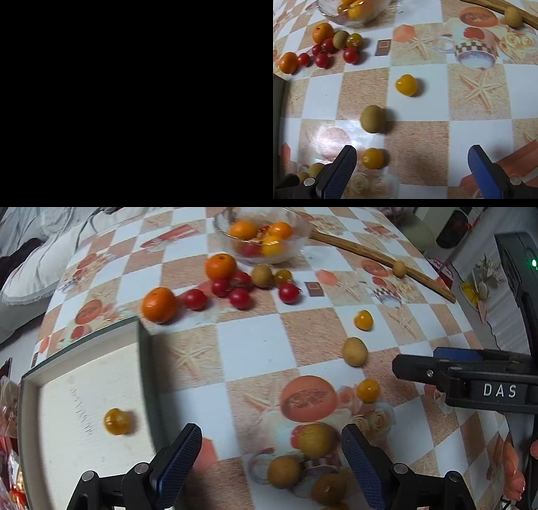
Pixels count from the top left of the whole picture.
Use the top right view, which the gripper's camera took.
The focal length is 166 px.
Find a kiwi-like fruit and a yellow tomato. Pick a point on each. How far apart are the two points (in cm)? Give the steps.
Kiwi-like fruit: at (372, 118), depth ≈ 15.7 cm
Yellow tomato: at (372, 158), depth ≈ 14.9 cm
Difference in the image plane ≈ 3.7 cm
Depth difference = 15.7 − 14.9 = 0.8 cm
Straight-line distance = √(difference in the image plane² + depth difference²) = √(3.7² + 0.8²) = 3.8 cm
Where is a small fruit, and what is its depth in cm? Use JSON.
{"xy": [512, 17], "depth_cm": 15.7}
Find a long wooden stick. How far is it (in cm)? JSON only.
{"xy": [491, 0], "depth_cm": 18.0}
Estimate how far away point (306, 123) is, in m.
0.196
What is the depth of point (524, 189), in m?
0.062
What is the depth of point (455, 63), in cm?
17.6
